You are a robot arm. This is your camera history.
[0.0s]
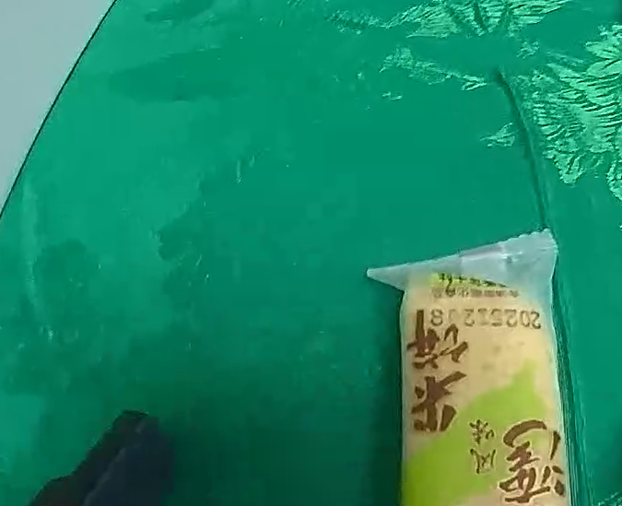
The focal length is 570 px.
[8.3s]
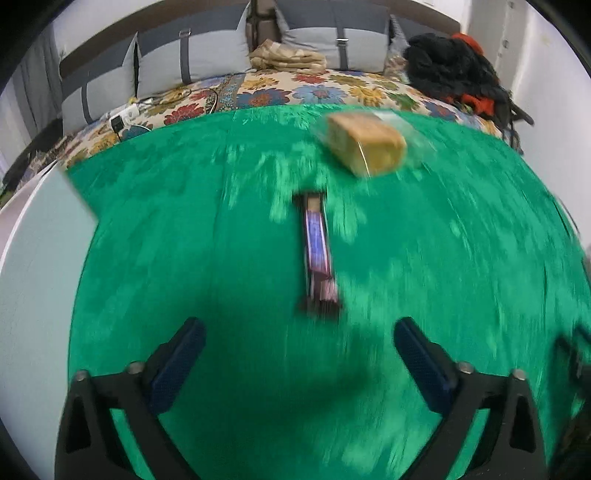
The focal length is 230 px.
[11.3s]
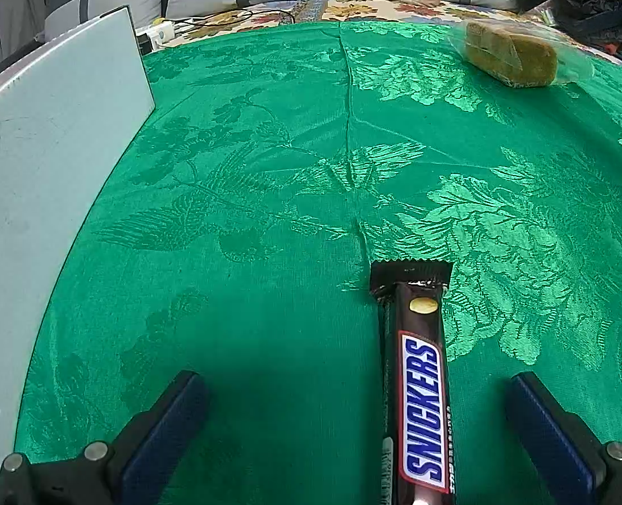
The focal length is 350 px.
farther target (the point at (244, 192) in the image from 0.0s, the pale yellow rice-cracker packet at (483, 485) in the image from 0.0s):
the point at (244, 192) in the image from 0.0s
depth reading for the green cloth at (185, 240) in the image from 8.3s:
181 mm
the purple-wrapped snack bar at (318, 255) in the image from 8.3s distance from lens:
155 mm
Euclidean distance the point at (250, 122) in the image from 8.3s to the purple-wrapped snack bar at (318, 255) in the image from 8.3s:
253 mm
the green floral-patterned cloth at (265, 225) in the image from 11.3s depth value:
163 mm
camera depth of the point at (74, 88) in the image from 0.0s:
205 mm
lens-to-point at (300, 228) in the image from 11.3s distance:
160 mm
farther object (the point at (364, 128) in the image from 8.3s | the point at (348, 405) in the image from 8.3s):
the point at (364, 128) in the image from 8.3s
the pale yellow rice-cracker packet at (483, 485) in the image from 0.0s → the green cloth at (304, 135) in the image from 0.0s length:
114 mm
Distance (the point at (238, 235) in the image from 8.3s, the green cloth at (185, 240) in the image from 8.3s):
49 mm
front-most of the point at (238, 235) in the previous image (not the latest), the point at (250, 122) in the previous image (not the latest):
the point at (238, 235) in the previous image (not the latest)
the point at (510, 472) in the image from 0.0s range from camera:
90 mm
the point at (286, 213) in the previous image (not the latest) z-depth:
198 mm
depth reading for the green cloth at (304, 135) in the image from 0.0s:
168 mm
